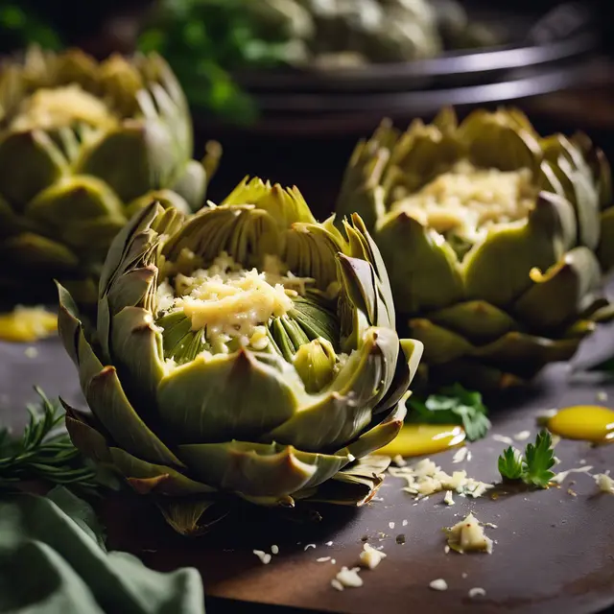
<question>Tell me how much more distant the fresh herb sprig at [453, 411] is than the artichoke leaf at [259, 467].
(A) 3.5 inches
(B) 1.9 inches
(C) 6.3 inches
(D) 1.1 inches</question>
<answer>(A) 3.5 inches</answer>
<question>What's the straight distance from the fresh herb sprig at [453, 411] over to the grated cheese filling at [232, 300]?
(A) 4.1 inches
(B) 2.3 inches</question>
<answer>(A) 4.1 inches</answer>
<question>How far are the artichoke leaf at [259, 467] and the artichoke at [240, 358] from each other?
(A) 0.7 inches
(B) 2.2 inches
(C) 1.3 inches</question>
<answer>(C) 1.3 inches</answer>
